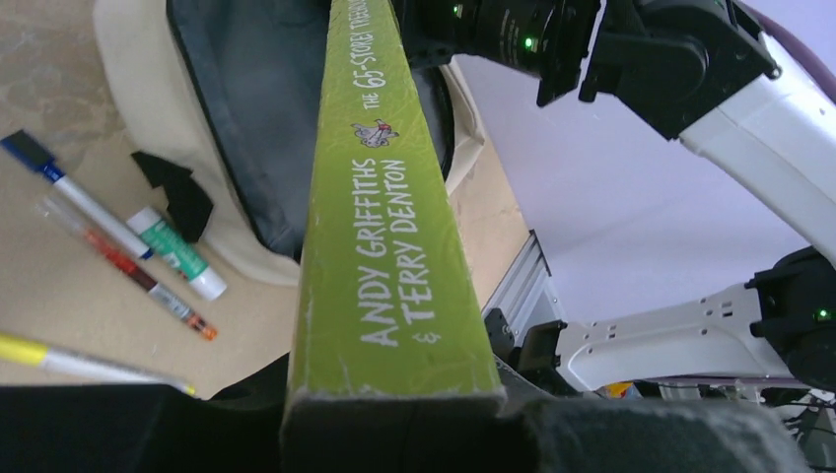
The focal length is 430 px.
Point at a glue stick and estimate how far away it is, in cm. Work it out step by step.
Pixel: (146, 222)
Opposite edges: (137, 213), (219, 295)
Span in pixels = √((219 − 137)² + (295 − 213)²) = 116 px
True span ≈ 7.9 cm
Depth = focal length × true span ÷ span in pixels = 430 × 7.9 ÷ 116 = 29.3 cm
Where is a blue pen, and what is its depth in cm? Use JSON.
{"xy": [35, 158], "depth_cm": 25.9}
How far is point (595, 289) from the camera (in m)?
0.783
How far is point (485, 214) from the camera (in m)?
0.678
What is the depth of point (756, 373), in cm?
33.0
